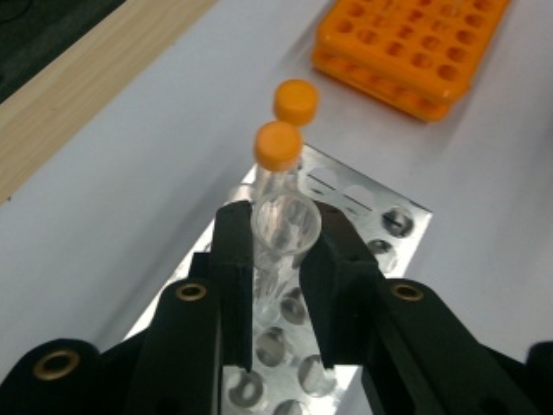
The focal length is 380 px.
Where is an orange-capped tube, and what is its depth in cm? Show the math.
Location: (296, 94)
Opposite edges: (295, 80), (295, 125)
Size in pixels = 125 - 80 = 45 px
Actual size ≈ 2.2 cm
Depth = focal length · actual size / size in pixels = 380 · 2.2 / 45 = 18.6 cm
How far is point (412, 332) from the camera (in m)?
0.060
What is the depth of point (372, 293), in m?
0.075
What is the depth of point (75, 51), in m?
0.376
